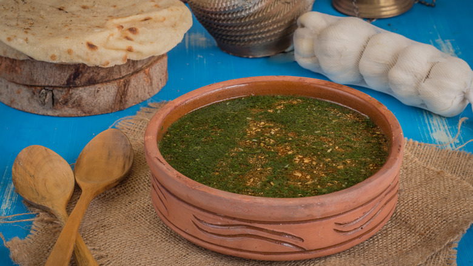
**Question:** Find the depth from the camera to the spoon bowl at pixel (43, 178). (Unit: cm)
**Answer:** Approximately 58.3 cm.

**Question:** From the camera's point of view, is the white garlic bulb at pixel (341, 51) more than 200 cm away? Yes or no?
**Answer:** No.

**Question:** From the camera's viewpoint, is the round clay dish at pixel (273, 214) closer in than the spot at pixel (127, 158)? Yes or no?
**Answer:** Yes.

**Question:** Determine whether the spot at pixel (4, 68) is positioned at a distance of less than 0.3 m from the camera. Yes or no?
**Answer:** No.

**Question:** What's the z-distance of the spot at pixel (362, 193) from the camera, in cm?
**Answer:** Approximately 48.5 cm.

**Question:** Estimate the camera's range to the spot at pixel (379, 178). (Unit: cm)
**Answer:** Approximately 49.1 cm.

